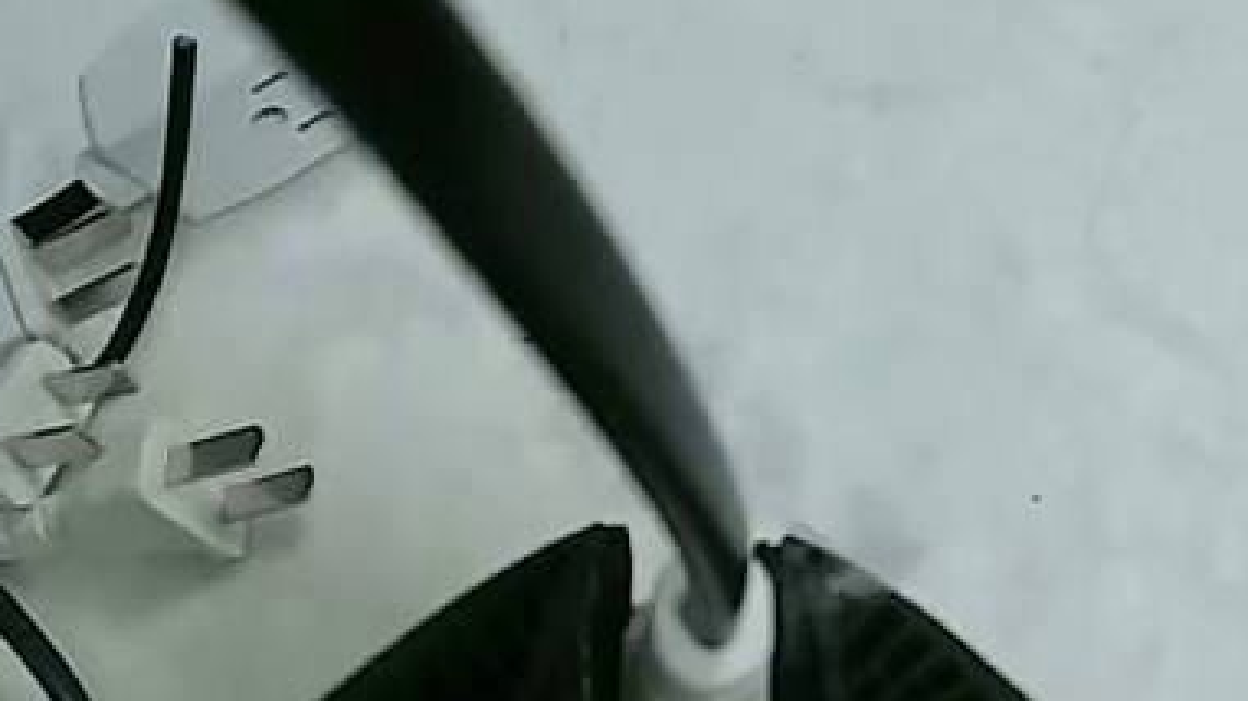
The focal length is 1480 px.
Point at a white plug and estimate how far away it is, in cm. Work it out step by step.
Position in the image: (162, 489)
Edges: (141, 420), (143, 551)
Apparent size = √((143 - 141)² + (551 - 420)²) = 131 px
Physical size ≈ 2.0 cm
Depth = focal length × physical size / apparent size = 1480 × 2.0 / 131 = 22.6 cm
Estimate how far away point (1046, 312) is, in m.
0.215
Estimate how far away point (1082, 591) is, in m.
0.198
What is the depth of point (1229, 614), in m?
0.193
